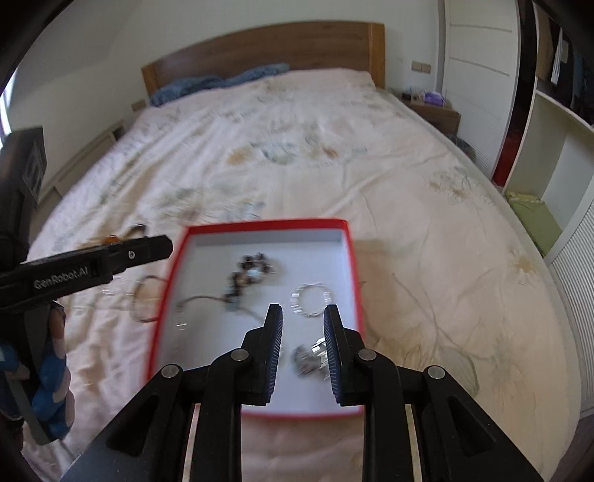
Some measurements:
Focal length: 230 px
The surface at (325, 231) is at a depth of 27 centimeters.
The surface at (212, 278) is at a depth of 27 centimeters.
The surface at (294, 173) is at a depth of 39 centimeters.
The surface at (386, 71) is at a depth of 123 centimeters.
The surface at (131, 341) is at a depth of 22 centimeters.
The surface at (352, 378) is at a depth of 7 centimeters.
